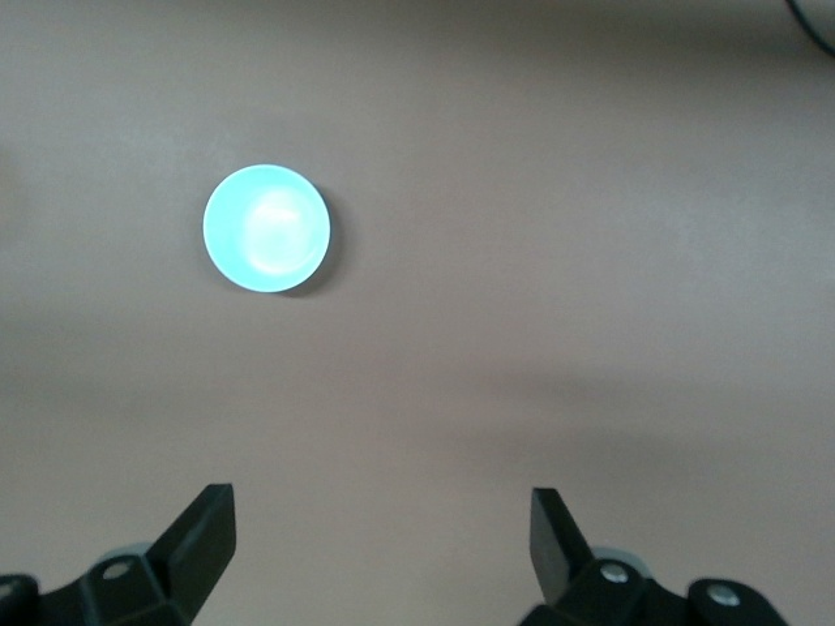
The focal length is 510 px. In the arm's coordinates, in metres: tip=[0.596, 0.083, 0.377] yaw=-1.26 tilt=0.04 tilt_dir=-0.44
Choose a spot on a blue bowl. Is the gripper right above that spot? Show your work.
Blue bowl: pixel (265, 221)
Where the gripper would land: (398, 339)
Offset right in the picture ≈ -0.135 m
Offset up in the picture ≈ 0.126 m
Picture right, in the arm's axes = (cos(yaw), sin(yaw)) = (cos(-1.26), sin(-1.26)) = (0.306, -0.952)
Picture up, in the arm's axes = (-sin(yaw), cos(yaw)) = (0.952, 0.306)
Move = offset right × picture right + offset up × picture up = -0.135 × (0.306, -0.952) + 0.126 × (0.952, 0.306) = (0.079, 0.167) m
Goal = tip + move = (0.596, 0.083) + (0.079, 0.167) = (0.675, 0.250) m
Distance to move = √(0.079² + 0.167²) = 0.185 m
Lined up (within 0.02 m)? 0.185 ≥ 0.02, so no
